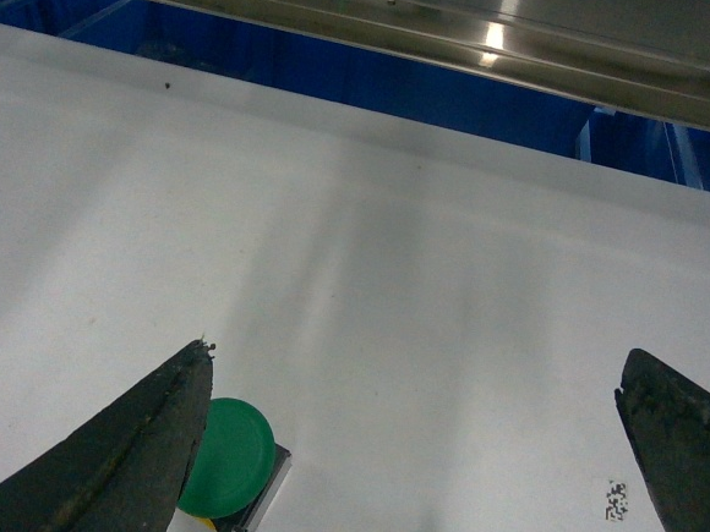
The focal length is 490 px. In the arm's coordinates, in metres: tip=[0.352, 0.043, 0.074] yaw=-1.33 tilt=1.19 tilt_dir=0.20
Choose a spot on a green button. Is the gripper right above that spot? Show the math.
Green button: at (229, 456)
Where the gripper would land: (358, 503)
Error right in the image ~ -0.049 m
Error up in the image ~ 0.000 m
Image right, in the arm's axes = (cos(yaw), sin(yaw)) = (cos(-1.33), sin(-1.33)) = (0.238, -0.971)
Image up, in the arm's axes = (-sin(yaw), cos(yaw)) = (0.971, 0.238)
Move = error right * image right + error up * image up = -0.049 * (0.238, -0.971) + 0.000 * (0.971, 0.238) = (-0.012, 0.048) m
Target = tip + move = (0.352, 0.043) + (-0.012, 0.048) = (0.340, 0.091) m
Length of the move = sqrt((-0.012)**2 + 0.048**2) = 0.049 m
Lined up (within 0.02 m)? 0.049 >= 0.02, so no
